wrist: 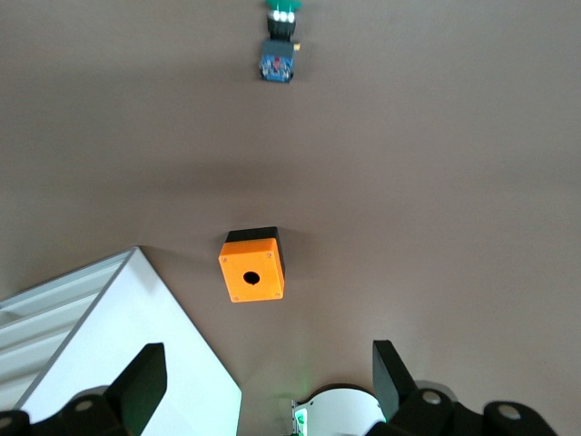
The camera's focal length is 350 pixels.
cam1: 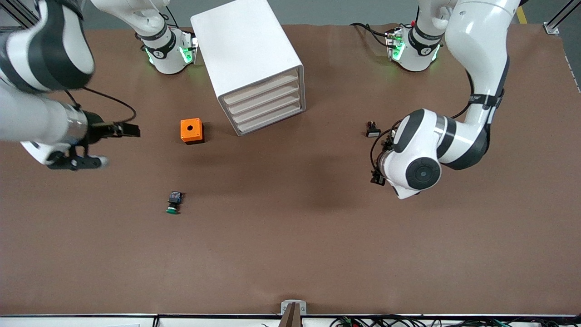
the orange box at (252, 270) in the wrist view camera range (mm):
454
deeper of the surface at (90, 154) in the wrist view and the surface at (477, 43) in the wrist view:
surface at (90, 154) in the wrist view
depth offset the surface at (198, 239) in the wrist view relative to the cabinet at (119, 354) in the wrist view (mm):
101
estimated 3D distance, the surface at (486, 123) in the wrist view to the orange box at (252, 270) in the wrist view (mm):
335
